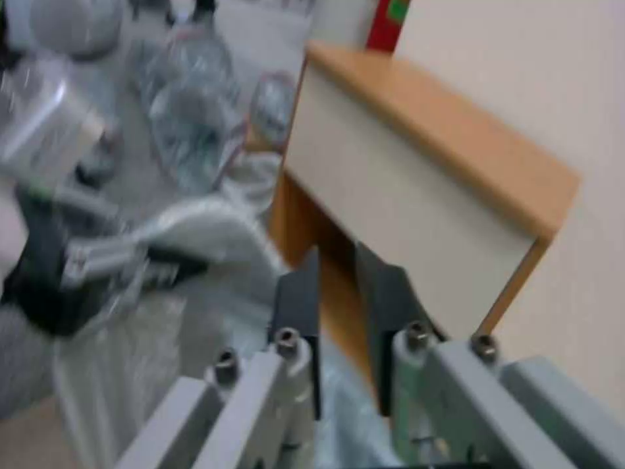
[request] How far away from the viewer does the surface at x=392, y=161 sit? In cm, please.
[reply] 45.2 cm
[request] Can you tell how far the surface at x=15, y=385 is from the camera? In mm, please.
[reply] 488 mm
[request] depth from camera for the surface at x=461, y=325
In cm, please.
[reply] 43.7 cm
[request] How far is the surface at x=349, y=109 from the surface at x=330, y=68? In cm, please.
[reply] 5.4 cm
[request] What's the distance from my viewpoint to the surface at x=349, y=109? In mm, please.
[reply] 479 mm
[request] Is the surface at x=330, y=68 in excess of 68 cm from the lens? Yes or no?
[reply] no
